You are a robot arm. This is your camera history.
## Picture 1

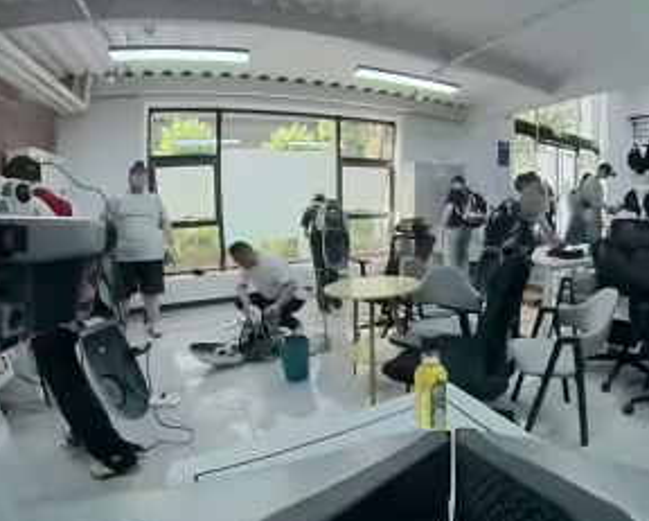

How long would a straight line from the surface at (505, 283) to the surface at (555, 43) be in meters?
2.8
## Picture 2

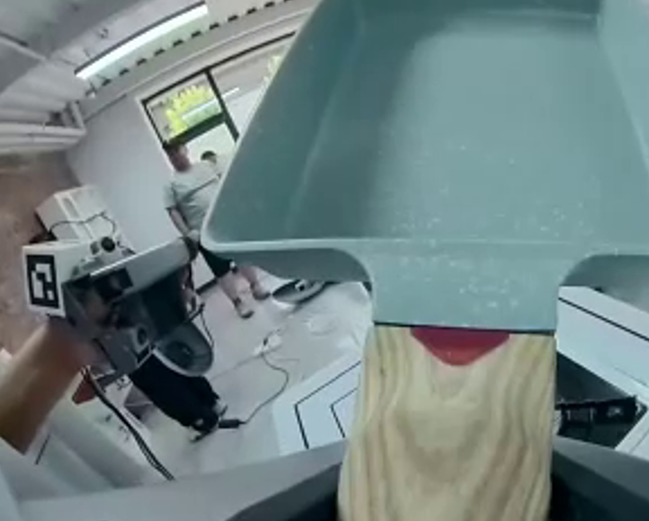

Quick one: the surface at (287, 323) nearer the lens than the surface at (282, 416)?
no
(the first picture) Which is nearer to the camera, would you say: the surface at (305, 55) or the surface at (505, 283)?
surface at (505, 283)
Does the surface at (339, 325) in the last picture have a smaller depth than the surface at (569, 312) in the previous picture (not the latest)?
no
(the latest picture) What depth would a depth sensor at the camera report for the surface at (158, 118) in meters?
4.5
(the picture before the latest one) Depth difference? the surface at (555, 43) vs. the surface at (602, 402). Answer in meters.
0.9
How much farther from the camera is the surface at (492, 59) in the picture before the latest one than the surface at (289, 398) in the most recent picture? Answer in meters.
2.3
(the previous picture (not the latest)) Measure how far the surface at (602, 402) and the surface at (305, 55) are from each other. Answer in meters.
4.2
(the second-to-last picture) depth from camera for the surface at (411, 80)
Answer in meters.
3.1
